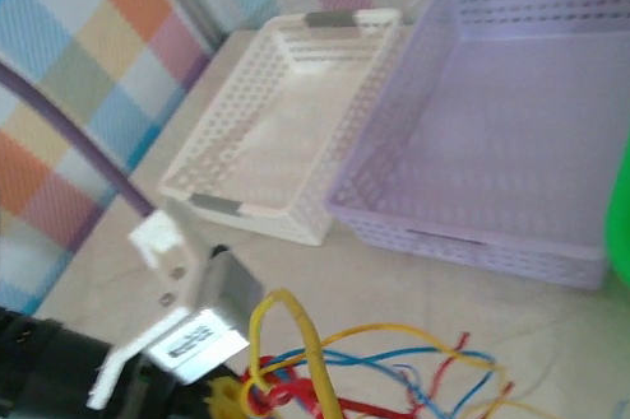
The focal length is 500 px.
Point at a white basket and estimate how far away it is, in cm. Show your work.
Location: (255, 167)
Endpoints: (236, 227), (318, 13)
Size in the image = √((318 − 236)² + (227 − 13)²) = 229 px
Real size ≈ 29.6 cm
Distance = focal length × real size / size in the image = 500 × 29.6 / 229 = 64.6 cm
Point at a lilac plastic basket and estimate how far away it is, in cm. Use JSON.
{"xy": [482, 166], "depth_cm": 52.2}
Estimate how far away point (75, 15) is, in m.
0.72
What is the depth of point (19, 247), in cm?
73.4
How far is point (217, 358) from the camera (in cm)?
19.9
